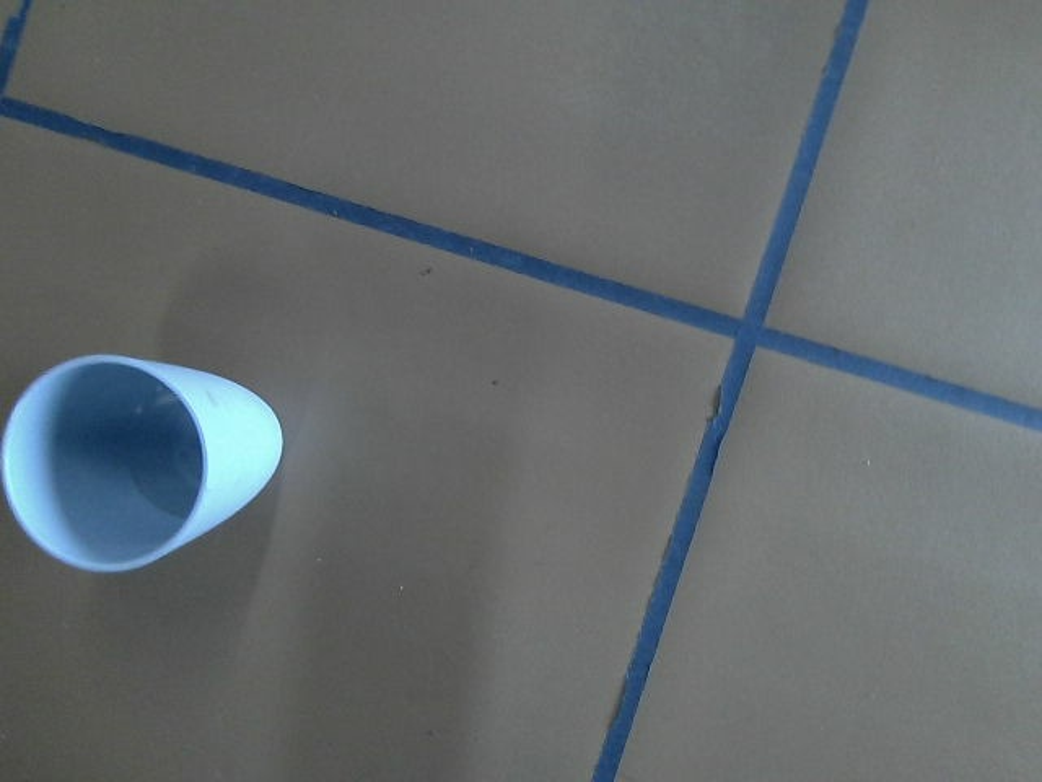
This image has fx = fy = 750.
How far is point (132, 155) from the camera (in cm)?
37.9
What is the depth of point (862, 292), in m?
0.359
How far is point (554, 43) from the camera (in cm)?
36.7
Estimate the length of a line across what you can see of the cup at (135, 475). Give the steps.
Real span ≈ 7.7 cm
Endpoints: (116, 570), (158, 363)
Apparent span = √((158 - 116)² + (570 - 363)²) = 211 px
